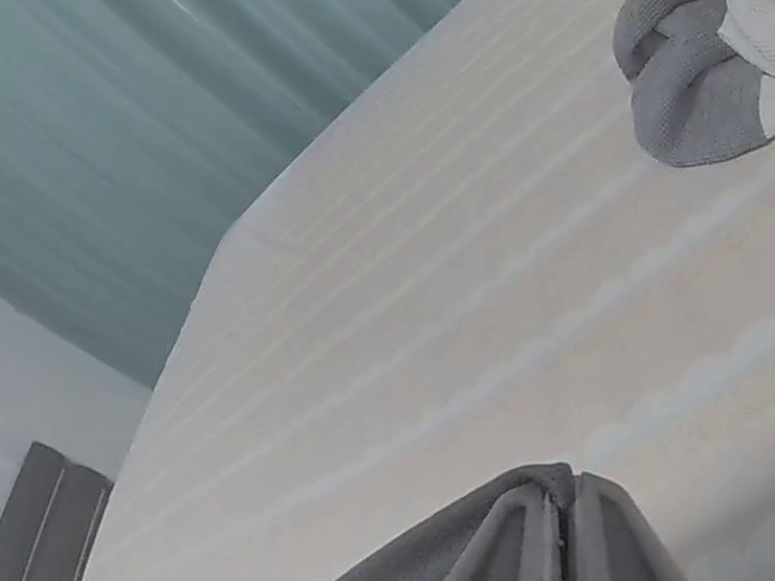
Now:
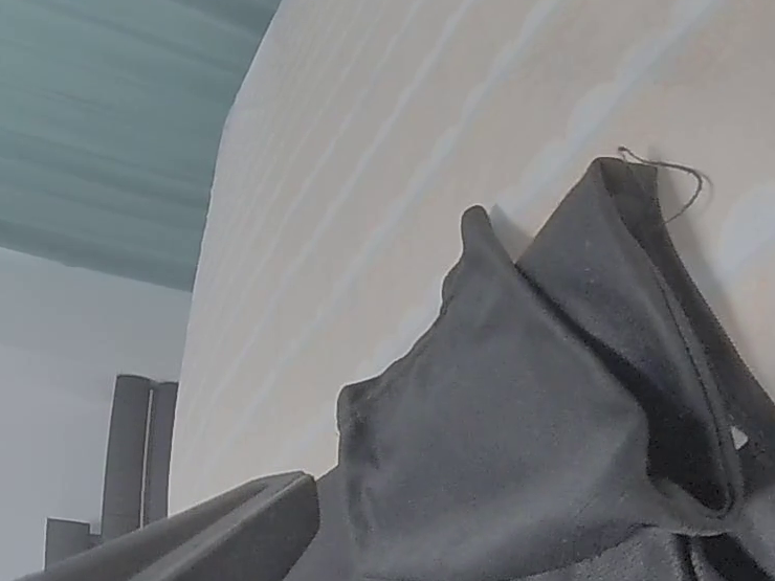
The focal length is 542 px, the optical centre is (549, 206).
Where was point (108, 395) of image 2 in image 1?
[18, 458]
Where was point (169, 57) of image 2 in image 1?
[187, 149]
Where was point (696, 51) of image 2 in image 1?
out of view
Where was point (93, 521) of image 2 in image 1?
out of view
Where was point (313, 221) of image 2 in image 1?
[343, 454]
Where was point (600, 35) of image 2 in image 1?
out of view
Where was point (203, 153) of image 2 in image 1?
[191, 251]
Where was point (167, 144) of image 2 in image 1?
[157, 231]
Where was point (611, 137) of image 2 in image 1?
out of view
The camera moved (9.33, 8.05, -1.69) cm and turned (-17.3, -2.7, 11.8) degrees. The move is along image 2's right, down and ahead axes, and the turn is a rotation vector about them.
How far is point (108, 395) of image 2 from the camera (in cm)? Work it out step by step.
Same point in image 1: (18, 458)
Lens distortion: too large to triangulate
Estimated depth ≈ 184.1 cm
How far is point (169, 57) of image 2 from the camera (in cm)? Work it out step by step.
Same point in image 1: (187, 149)
Lens distortion: too large to triangulate
Estimated depth ≈ 149.5 cm
